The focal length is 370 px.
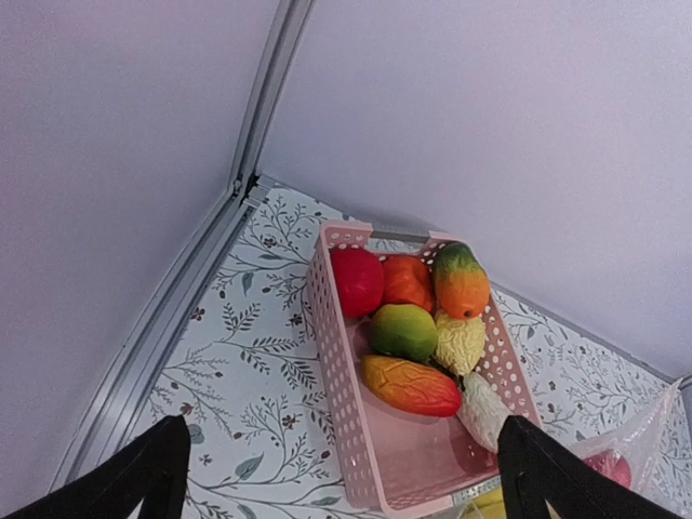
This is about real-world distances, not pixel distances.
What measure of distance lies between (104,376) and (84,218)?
182 mm

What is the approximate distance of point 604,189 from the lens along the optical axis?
0.425m

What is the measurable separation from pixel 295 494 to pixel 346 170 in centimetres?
40.6

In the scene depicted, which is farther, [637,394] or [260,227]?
[637,394]

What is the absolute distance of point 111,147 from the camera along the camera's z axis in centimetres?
18.7

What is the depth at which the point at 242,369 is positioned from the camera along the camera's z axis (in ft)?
1.115

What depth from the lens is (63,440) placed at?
22.4cm

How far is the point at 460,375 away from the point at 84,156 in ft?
1.309

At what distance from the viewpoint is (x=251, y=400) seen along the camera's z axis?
324 millimetres

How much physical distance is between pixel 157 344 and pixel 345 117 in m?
0.348

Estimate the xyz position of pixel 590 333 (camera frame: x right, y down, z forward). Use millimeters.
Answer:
(491, 155, 605)

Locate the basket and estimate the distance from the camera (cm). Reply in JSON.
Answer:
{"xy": [330, 357], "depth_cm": 34.3}

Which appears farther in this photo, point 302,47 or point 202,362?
point 302,47

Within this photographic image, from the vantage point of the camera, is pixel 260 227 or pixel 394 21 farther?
pixel 260 227

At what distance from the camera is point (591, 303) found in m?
0.571

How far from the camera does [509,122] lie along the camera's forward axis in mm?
405

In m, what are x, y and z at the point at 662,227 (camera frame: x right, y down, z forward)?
(0.507, -0.043, 0.431)

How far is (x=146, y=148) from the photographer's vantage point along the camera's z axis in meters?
0.232
